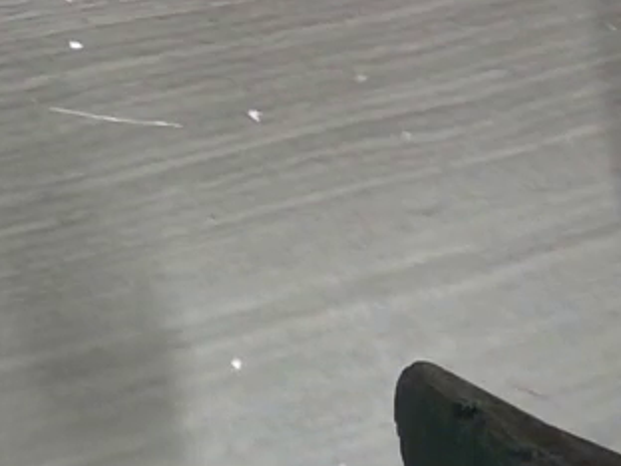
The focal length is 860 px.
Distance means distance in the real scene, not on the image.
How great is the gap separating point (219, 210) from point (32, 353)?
0.222 feet

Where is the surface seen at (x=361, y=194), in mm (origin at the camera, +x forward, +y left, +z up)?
(268, -14, 11)

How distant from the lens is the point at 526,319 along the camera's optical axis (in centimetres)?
28.6

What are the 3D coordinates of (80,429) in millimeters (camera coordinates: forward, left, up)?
(229, 63, -54)

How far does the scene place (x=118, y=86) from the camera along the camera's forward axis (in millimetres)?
243

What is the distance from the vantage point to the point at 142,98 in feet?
0.804

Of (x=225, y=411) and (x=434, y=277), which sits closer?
(x=225, y=411)

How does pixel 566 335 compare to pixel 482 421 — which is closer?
pixel 482 421

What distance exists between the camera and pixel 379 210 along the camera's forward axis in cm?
27.0

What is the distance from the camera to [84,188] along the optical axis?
23.6cm

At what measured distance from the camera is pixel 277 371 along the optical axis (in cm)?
25.3

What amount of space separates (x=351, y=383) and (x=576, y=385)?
77mm

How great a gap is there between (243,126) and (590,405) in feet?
0.467

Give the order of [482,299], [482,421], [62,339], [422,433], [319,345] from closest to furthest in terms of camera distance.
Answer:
[482,421] → [422,433] → [62,339] → [319,345] → [482,299]

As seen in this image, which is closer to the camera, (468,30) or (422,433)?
(422,433)

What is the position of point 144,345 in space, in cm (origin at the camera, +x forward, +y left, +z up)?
(23.8, 4.7, -3.2)

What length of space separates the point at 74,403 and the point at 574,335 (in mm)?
160

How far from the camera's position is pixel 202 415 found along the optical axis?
0.796 ft

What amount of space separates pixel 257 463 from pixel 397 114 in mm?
114

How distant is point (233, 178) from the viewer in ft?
0.831

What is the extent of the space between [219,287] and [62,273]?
4.6 cm

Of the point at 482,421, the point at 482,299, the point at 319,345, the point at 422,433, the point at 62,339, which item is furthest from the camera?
the point at 482,299

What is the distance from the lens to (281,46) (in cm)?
26.3
